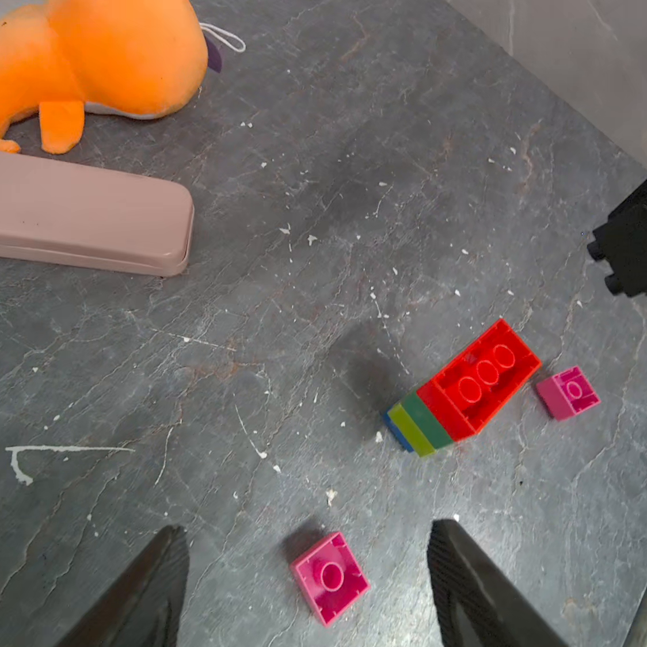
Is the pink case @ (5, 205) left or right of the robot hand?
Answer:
With respect to the fingers, the pink case @ (5, 205) is located on the left.
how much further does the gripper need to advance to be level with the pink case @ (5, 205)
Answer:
The remaining forward travel before the fingers are even with the pink case @ (5, 205) is 0.199 meters.
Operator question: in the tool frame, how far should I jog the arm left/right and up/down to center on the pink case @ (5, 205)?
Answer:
To center the pink case @ (5, 205) on the tool axis, the gripper moves 0.199 meters to the left and 0.042 meters up.
